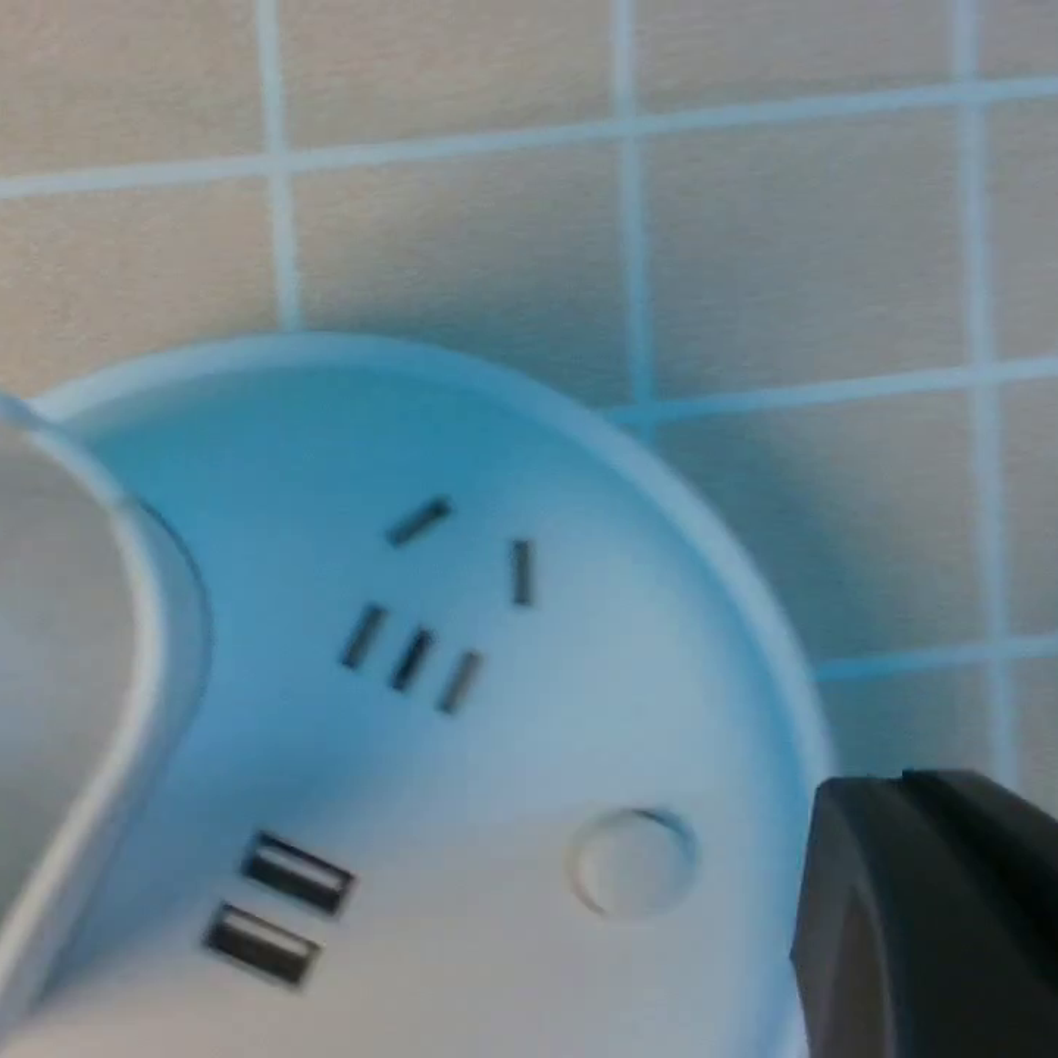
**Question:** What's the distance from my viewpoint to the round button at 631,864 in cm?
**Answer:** The camera is 15 cm from the round button at 631,864.

